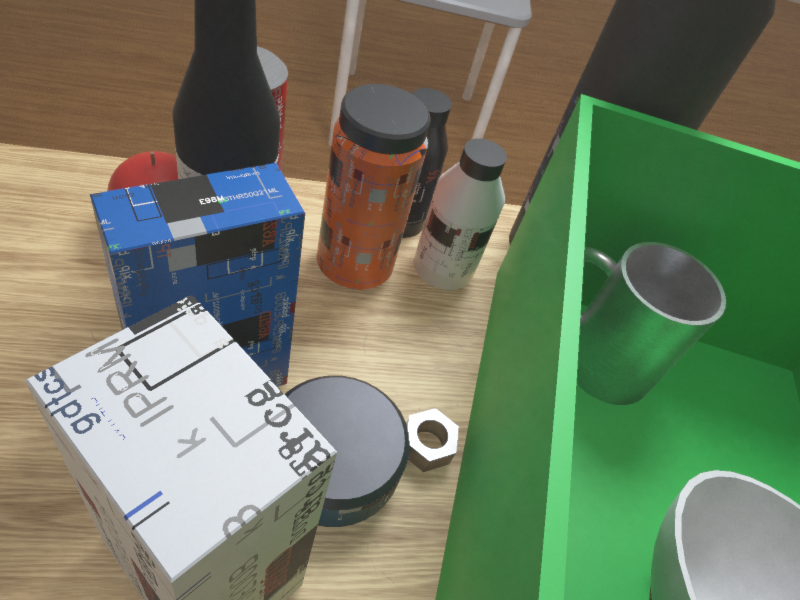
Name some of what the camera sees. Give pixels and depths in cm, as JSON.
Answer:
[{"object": "bottle", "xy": [462, 216], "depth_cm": 43.8}, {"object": "box", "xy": [189, 459], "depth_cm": 20.4}]

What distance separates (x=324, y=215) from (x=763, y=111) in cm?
249.1

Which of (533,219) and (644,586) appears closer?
(644,586)

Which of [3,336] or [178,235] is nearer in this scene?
[178,235]

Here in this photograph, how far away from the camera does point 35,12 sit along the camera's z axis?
1860 mm

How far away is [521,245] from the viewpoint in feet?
1.438

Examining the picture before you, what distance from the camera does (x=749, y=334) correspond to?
0.493m

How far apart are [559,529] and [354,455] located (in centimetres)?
16.8

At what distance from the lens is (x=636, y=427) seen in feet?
1.459

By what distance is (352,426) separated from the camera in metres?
0.366

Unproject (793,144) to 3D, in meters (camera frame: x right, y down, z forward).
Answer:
(1.416, -0.560, 2.255)

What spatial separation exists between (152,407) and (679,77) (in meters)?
0.347

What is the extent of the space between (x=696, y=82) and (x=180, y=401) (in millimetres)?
347

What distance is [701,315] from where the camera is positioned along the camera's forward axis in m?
0.421

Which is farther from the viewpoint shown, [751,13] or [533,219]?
[533,219]

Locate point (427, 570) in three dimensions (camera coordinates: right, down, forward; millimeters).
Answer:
(16, 154, 357)

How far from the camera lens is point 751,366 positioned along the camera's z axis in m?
0.505

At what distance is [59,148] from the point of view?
1521 millimetres
